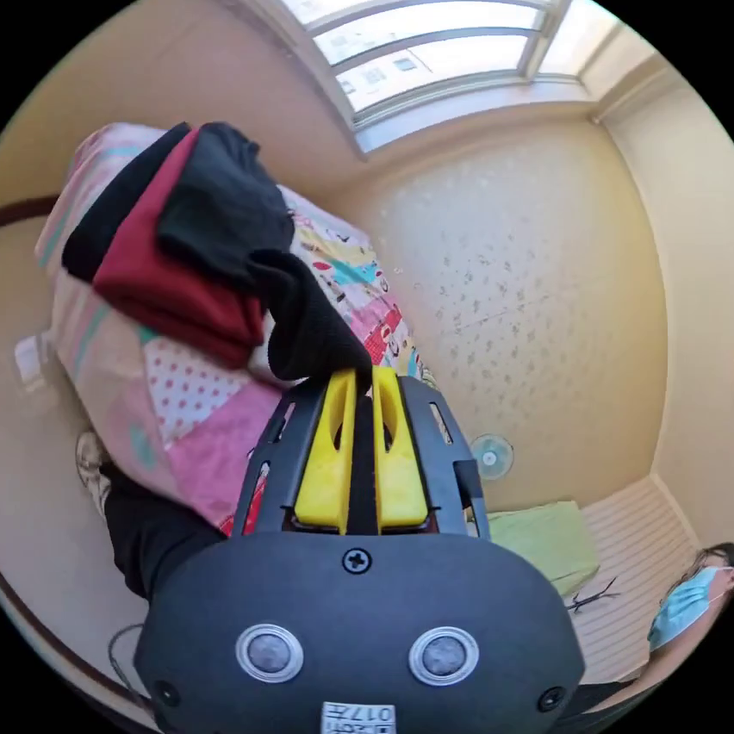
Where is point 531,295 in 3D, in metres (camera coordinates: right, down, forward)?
(1.207, -0.526, 1.496)

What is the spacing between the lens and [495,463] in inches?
69.09

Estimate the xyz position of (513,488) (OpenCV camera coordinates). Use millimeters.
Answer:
(1618, 1336, 2181)

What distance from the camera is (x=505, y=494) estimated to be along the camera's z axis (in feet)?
7.32

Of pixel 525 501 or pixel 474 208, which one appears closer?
pixel 474 208

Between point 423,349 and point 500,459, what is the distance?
1.13 metres

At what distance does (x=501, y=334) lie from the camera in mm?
1682

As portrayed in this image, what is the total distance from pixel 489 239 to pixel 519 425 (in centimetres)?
159.1

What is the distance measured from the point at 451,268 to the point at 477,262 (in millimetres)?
195

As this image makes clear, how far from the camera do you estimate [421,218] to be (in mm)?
1532

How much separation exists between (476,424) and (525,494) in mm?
1237

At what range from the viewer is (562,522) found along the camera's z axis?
1774 millimetres

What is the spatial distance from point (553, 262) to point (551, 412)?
4.172 ft

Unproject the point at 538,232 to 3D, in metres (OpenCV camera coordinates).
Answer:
(1.207, -0.957, 1.300)

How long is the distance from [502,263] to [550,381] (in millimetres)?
1046

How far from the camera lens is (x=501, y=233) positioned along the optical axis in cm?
140.3

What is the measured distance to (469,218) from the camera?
143.2cm

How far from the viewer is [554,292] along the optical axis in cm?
142.3

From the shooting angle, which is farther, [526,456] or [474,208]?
[526,456]

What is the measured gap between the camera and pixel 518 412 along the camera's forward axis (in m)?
1.87
